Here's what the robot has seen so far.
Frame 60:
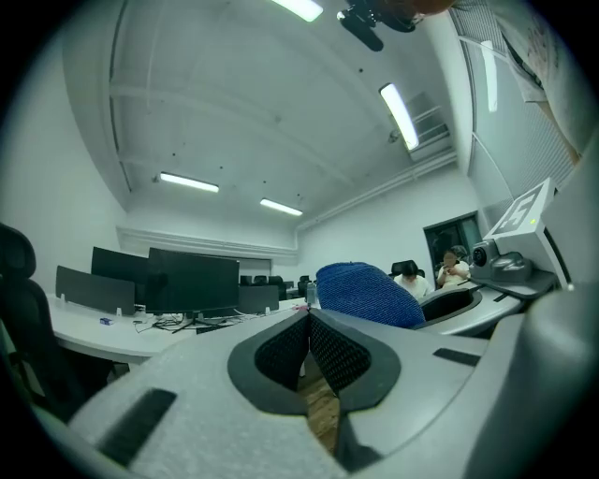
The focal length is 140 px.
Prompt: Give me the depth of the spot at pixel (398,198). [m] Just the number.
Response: 2.84

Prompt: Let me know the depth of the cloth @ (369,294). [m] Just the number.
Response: 0.10

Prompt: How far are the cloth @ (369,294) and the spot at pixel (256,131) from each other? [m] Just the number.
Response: 2.80

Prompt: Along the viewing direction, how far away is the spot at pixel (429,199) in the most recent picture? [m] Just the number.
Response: 2.34

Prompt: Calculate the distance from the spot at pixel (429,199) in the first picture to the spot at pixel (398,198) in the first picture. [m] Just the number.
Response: 0.69

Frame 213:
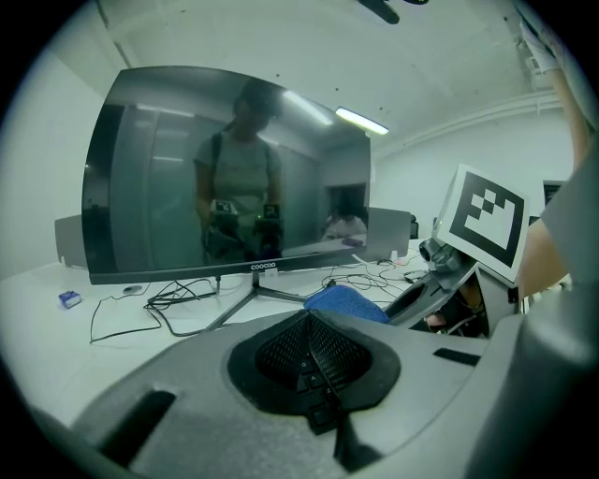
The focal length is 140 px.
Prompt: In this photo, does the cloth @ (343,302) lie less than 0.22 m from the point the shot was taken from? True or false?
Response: True.

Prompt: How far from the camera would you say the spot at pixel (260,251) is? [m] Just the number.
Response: 0.24

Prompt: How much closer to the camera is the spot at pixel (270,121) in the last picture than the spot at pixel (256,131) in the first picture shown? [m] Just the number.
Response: 1.79

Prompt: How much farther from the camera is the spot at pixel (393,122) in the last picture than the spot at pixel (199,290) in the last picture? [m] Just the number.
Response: 2.00

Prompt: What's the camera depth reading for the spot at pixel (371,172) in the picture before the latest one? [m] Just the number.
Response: 3.18

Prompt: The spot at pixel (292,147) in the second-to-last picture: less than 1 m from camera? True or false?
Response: False.

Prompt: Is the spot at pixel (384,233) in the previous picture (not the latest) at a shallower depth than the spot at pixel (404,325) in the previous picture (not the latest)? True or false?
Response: False.

